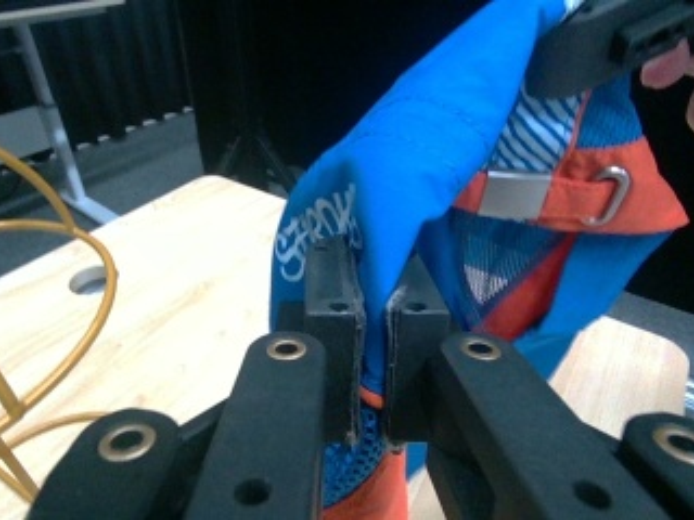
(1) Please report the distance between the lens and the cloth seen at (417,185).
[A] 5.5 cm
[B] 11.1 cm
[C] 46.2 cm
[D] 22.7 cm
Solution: B
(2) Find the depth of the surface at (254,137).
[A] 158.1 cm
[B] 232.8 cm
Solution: A
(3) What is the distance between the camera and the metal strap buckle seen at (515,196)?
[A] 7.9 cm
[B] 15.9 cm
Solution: B
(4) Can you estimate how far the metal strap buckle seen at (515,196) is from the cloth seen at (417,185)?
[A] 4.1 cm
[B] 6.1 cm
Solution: B
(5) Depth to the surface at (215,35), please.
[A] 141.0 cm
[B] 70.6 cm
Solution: A
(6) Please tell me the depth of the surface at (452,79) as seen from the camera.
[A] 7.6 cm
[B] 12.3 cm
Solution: B
